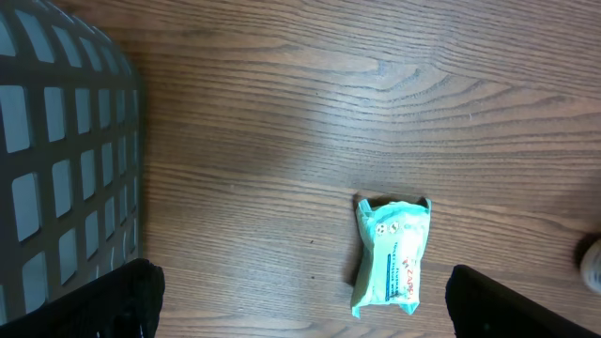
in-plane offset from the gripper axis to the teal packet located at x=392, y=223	right: 0.086 meters, then down: 0.099 meters
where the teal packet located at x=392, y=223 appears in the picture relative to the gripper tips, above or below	above
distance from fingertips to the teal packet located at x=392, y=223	0.210 meters
